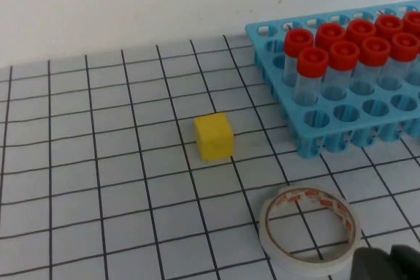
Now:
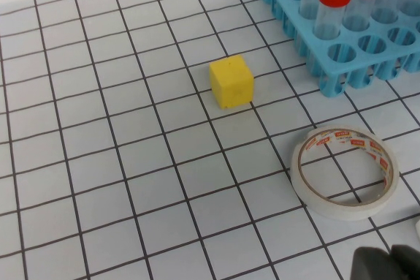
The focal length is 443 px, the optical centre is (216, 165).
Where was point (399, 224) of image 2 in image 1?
out of view
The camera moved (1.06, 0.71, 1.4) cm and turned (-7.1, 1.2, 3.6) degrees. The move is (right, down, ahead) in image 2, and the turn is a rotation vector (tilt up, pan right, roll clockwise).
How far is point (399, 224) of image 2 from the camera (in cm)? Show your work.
Match in image 1: out of view, so can't triangulate
Depth by eye ≈ 38.9 cm
